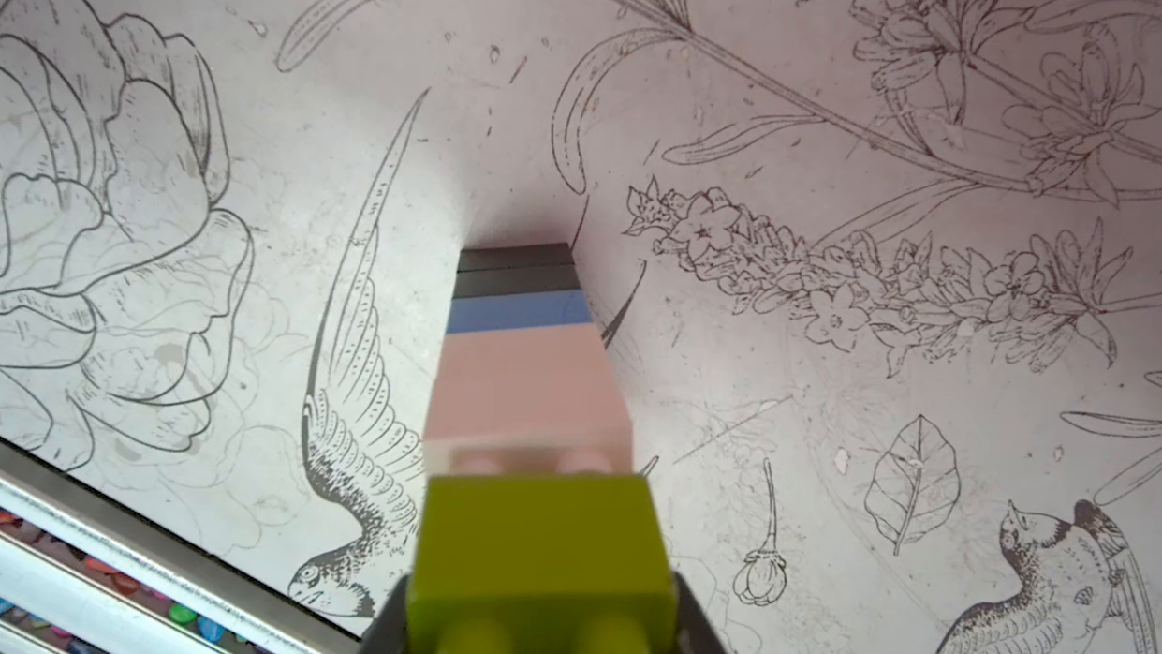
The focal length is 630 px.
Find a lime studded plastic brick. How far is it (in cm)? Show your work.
Position in the image: (538, 601)
Edge pixels: (408, 641), (672, 637)
Span in the image = √((672 − 408)² + (641 − 637)²) = 264 px
Real span ≈ 3.0 cm
Distance from the camera = focal length × real span / span in the image = 630 × 3.0 / 264 = 7.2 cm
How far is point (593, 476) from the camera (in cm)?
8.1
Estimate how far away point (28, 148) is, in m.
0.170
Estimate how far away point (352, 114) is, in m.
0.173
